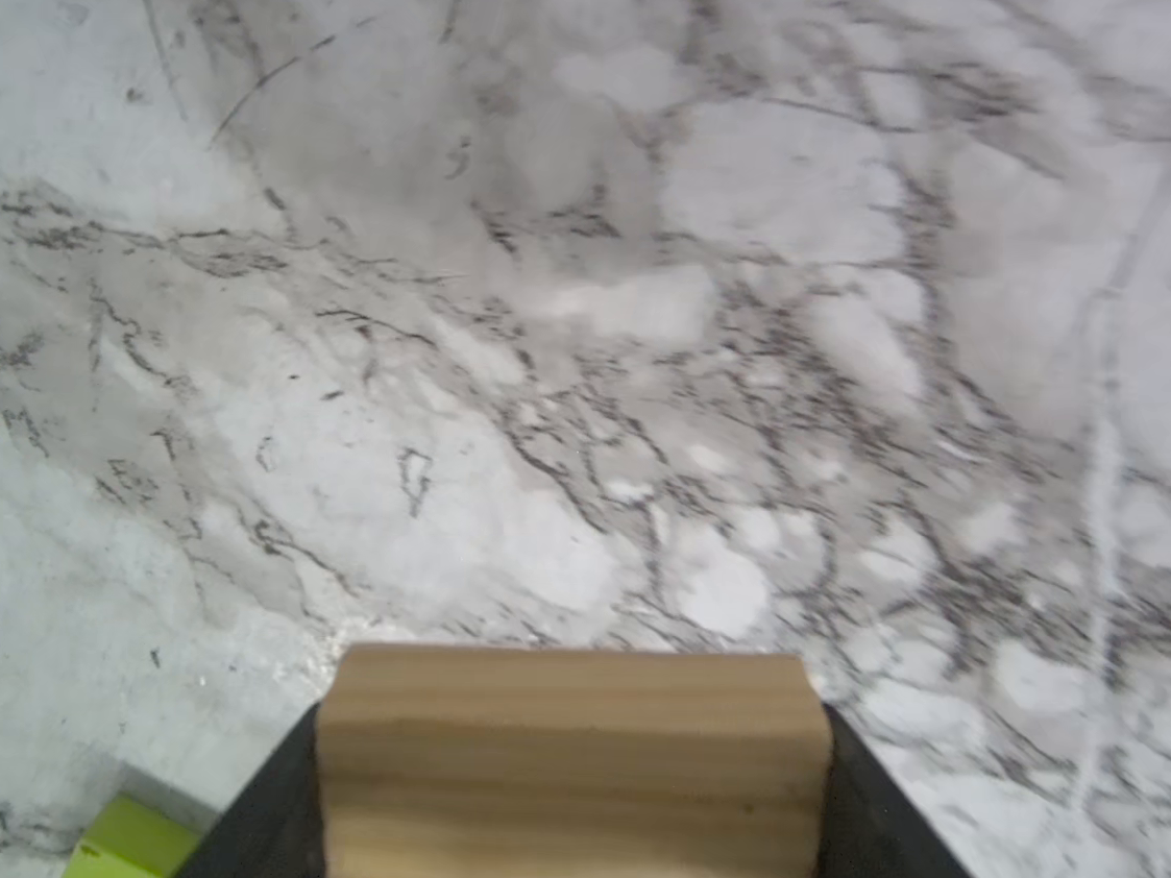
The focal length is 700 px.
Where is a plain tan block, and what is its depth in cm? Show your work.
Location: (547, 789)
Edge pixels: (320, 783), (821, 795)
Size in the image = √((821 - 320)² + (795 - 783)²) = 501 px
Real size ≈ 5.8 cm
Distance from the camera = focal length × real size / size in the image = 700 × 5.8 / 501 = 8.1 cm
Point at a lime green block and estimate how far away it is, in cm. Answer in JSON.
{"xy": [130, 851], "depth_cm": 17.9}
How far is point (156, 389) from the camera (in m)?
0.18
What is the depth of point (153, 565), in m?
0.18
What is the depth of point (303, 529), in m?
0.18
